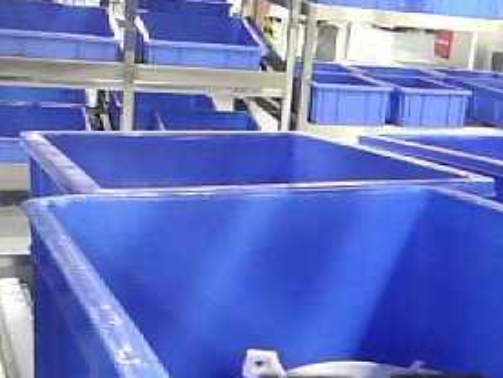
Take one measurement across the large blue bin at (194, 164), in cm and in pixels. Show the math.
True span ≈ 39.2 cm
Endpoints: (31, 164), (436, 164)
Apparent span = 436 - 31 = 405 px
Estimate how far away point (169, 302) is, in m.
0.67
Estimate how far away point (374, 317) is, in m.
0.74
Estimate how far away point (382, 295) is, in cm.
74.2
